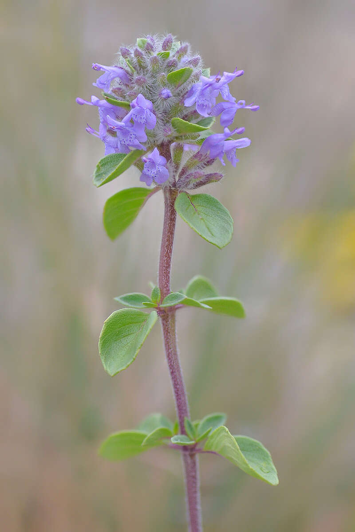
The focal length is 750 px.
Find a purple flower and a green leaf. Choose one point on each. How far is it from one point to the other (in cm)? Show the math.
Purple flower: pixel (224, 145), depth ≈ 16.6 cm
Green leaf: pixel (243, 454), depth ≈ 17.3 cm
Difference in the image plane ≈ 7.0 cm
Depth difference = 17.3 - 16.6 = 0.7 cm
Distance = √(difference in the image plane² + depth difference²) = √(7.0² + 0.7²) = 7.0 cm
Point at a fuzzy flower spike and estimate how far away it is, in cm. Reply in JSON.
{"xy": [166, 111], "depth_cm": 16.3}
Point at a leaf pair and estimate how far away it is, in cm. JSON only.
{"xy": [195, 434], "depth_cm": 17.9}
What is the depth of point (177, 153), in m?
0.169
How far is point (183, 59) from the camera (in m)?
0.166
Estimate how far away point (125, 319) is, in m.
0.166
